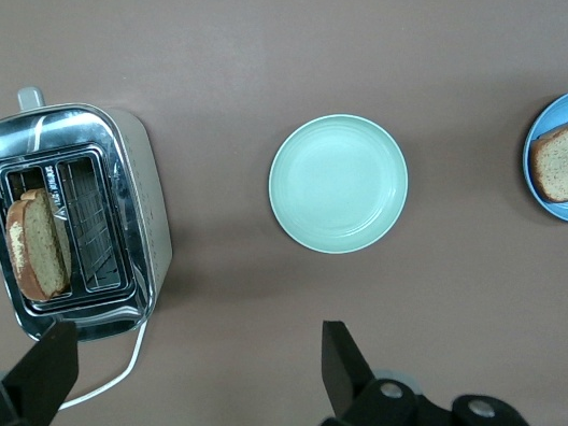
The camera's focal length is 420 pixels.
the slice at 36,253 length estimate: 3.9 inches
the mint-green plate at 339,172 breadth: 7.8 inches
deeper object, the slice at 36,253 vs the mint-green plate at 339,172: the mint-green plate
